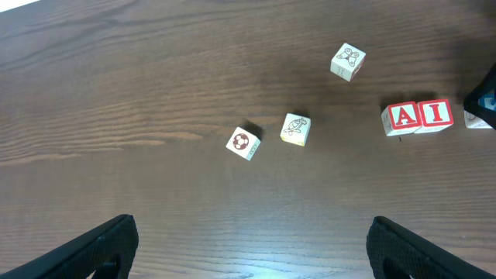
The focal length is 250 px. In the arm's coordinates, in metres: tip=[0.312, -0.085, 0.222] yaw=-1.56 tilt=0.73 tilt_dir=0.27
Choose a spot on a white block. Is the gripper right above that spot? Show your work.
White block: at (243, 143)
Where the gripper would land: (289, 210)
Offset right in the image ≈ -0.052 m
Offset up in the image ≈ 0.081 m
Image right, in the arm's axes = (cos(yaw), sin(yaw)) = (cos(-1.56), sin(-1.56)) = (0.011, -1.000)
Image up, in the arm's axes = (-sin(yaw), cos(yaw)) = (1.000, 0.011)
Move = offset right · image right + offset up · image up = -0.052 · (0.011, -1.000) + 0.081 · (1.000, 0.011) = (0.080, 0.053) m
Goal = tip + move = (0.312, -0.085) + (0.080, 0.053) = (0.392, -0.032) m
Length of the move = √(0.080² + 0.053²) = 0.096 m
Lined up (within 0.02 m)? 0.096 ≥ 0.02, so no
